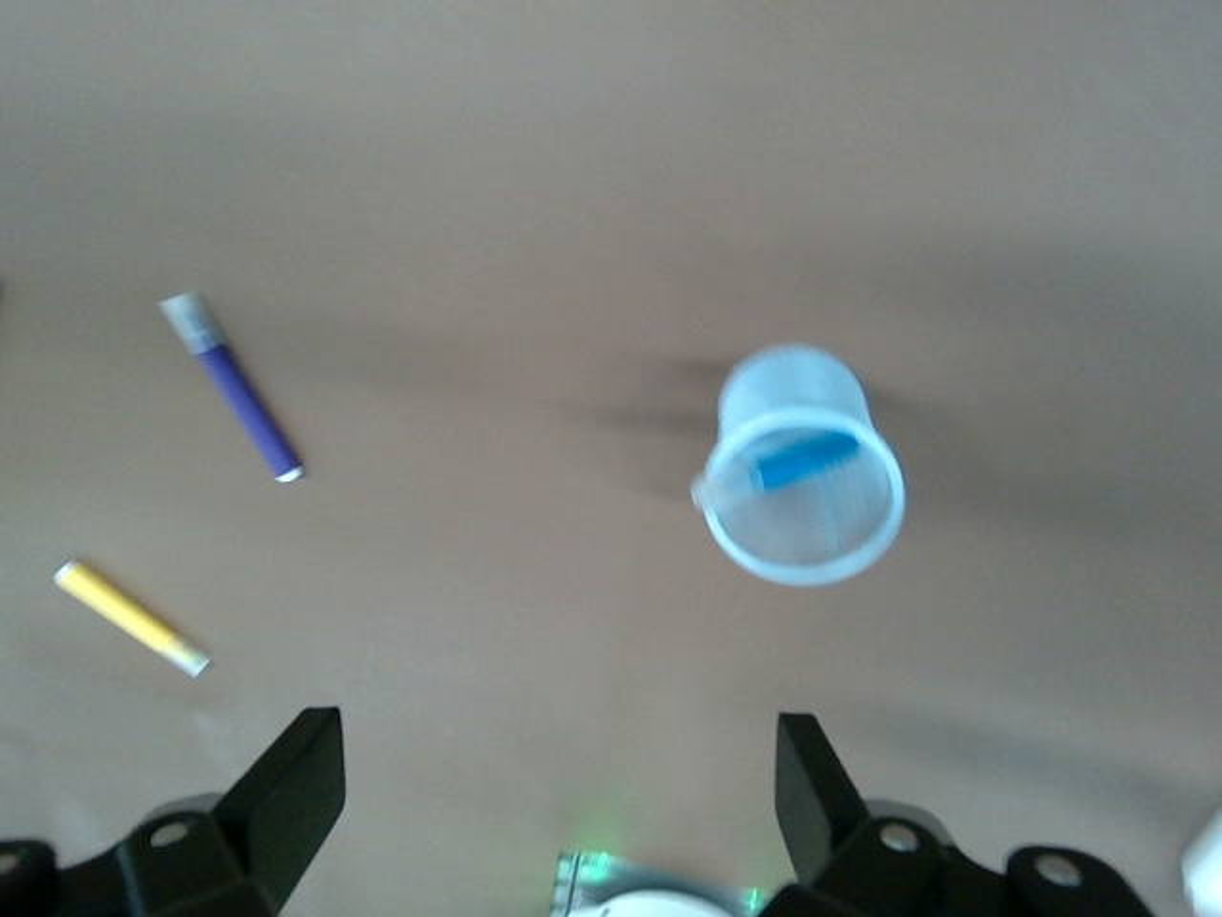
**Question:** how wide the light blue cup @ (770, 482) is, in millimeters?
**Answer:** 86 mm

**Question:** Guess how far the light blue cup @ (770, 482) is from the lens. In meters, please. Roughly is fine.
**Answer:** 0.36 m

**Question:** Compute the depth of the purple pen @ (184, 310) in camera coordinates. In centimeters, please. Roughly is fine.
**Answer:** 45 cm

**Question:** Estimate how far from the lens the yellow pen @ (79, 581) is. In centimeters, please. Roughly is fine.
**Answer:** 58 cm

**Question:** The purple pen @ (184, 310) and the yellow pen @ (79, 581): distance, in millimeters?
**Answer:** 280 mm

